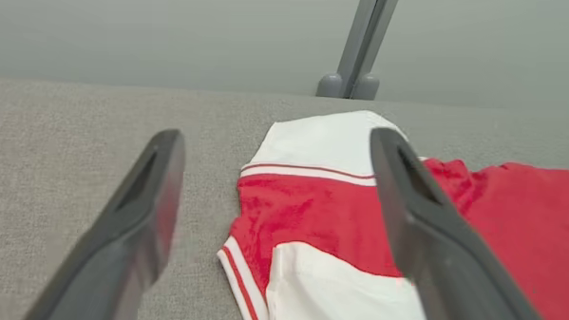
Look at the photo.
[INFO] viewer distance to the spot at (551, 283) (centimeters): 33
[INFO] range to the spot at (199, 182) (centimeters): 34
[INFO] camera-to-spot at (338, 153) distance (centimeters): 39
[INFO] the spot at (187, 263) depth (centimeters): 29
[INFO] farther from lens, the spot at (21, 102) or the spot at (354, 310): spot at (21, 102)
